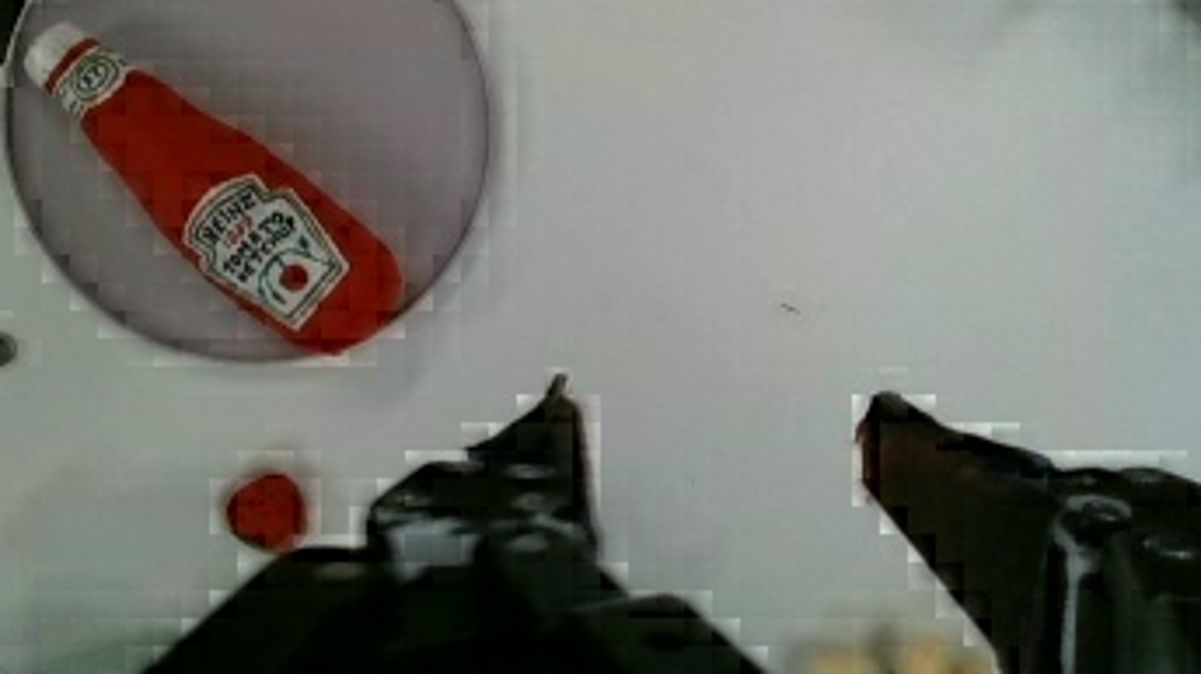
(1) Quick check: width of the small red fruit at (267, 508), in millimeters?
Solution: Probably around 42 mm.
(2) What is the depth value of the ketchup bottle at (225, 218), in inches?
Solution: Around 20 in.
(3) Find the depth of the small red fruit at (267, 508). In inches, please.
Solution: The small red fruit at (267, 508) sits about 22 in away.
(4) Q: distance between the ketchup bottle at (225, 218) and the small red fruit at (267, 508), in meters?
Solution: Straight line: 0.16 m.
